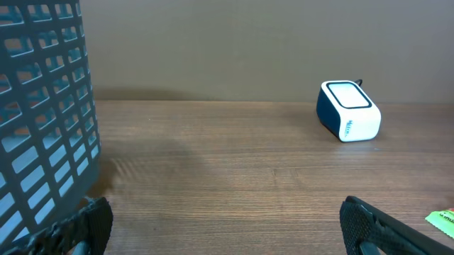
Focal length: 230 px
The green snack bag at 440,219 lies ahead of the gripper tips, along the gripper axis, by 14cm.
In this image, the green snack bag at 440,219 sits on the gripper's right.
